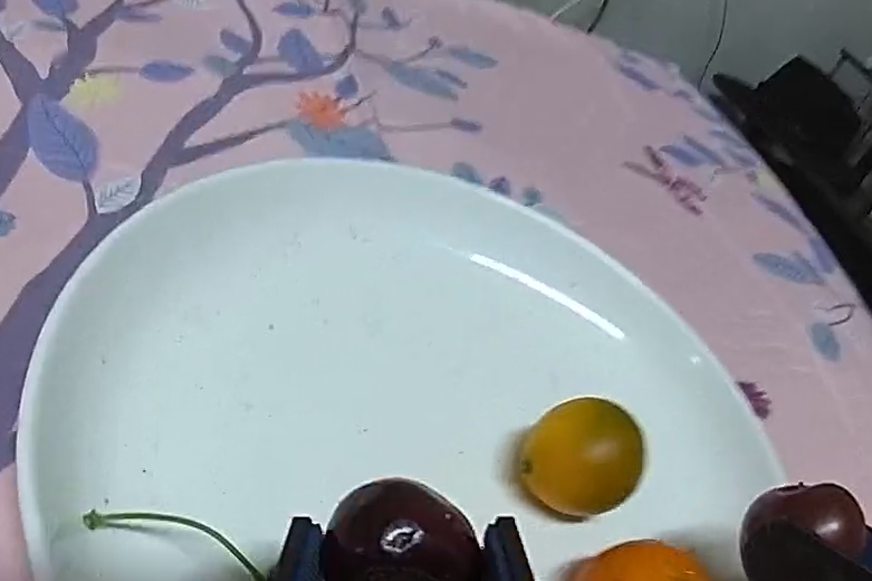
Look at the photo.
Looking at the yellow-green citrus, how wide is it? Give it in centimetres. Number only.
4.1
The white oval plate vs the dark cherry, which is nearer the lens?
dark cherry
